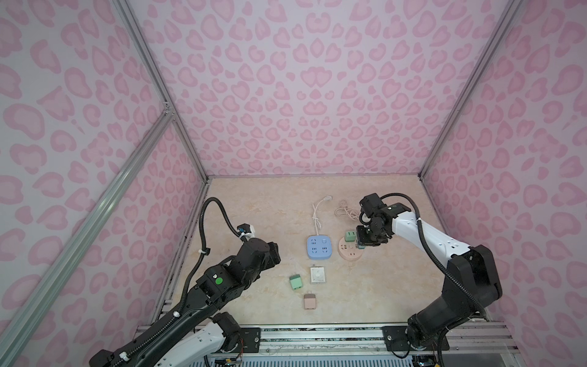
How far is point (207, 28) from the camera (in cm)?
76.6
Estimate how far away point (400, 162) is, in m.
1.211
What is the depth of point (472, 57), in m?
0.828
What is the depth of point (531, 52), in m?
0.679
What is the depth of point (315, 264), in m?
0.913
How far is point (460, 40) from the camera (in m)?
0.788
